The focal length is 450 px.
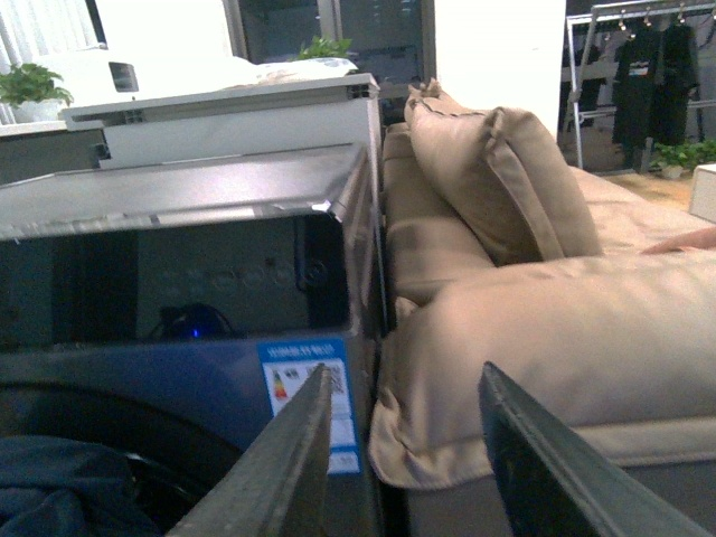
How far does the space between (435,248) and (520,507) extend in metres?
0.562

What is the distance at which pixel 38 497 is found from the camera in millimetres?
306

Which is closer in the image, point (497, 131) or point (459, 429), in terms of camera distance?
point (459, 429)

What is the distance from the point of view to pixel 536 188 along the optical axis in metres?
0.584

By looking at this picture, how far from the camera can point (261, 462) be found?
2.77 inches

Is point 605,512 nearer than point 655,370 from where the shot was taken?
Yes

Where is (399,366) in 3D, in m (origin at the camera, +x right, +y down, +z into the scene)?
(0.037, 0.082, 0.396)

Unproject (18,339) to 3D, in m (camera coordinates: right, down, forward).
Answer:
(-0.270, 0.052, 0.351)

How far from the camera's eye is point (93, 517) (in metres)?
0.330

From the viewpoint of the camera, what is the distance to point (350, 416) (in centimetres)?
33.4

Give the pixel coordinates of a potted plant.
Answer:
(34, 83)

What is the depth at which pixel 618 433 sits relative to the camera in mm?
335

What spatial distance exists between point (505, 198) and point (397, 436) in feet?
1.280

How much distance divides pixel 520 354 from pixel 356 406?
0.136m

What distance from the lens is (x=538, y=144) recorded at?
0.579 meters

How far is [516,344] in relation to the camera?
0.358 metres

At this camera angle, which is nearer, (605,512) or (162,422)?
(605,512)

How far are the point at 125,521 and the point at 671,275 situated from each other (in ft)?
1.656
